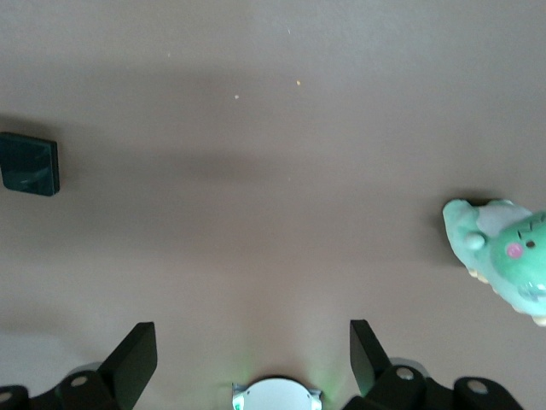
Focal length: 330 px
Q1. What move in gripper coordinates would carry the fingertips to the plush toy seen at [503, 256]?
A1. right: 281 millimetres; down: 25 millimetres; forward: 216 millimetres

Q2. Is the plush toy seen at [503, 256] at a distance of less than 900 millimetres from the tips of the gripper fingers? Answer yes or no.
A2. yes

